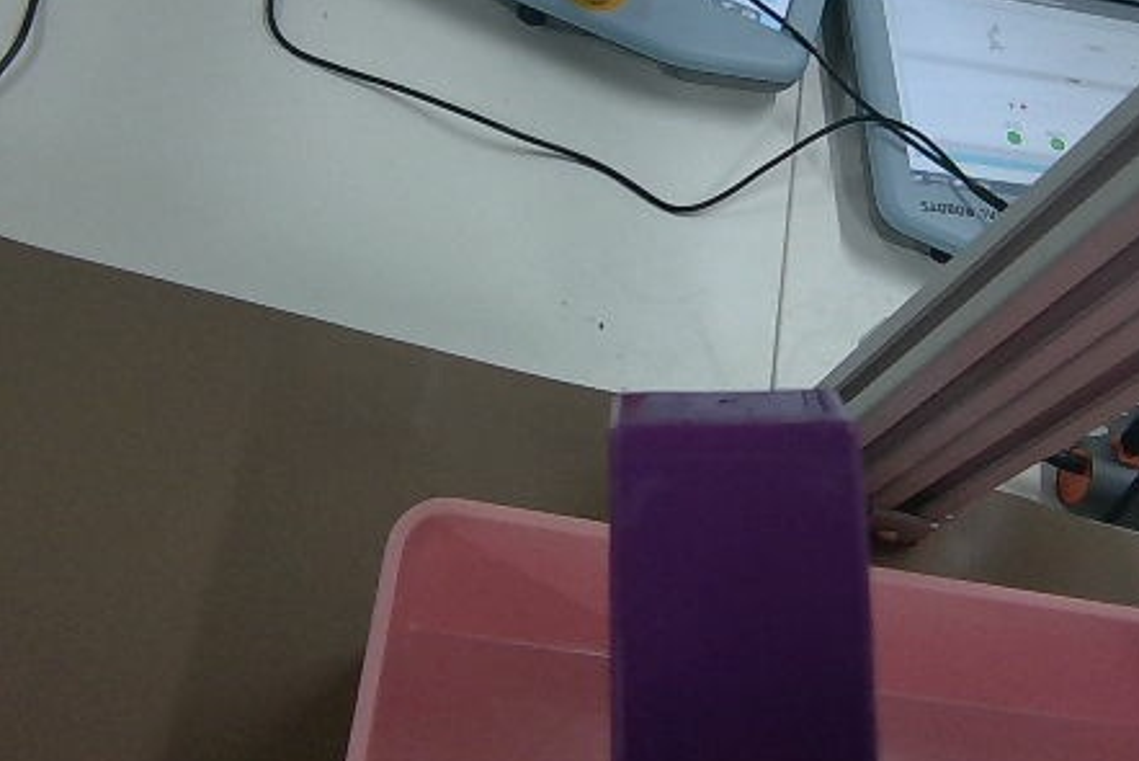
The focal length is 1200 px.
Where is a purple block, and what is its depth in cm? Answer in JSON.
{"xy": [740, 540], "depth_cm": 13.6}
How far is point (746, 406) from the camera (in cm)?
14.2
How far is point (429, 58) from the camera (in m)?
0.627
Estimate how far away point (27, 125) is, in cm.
54.4
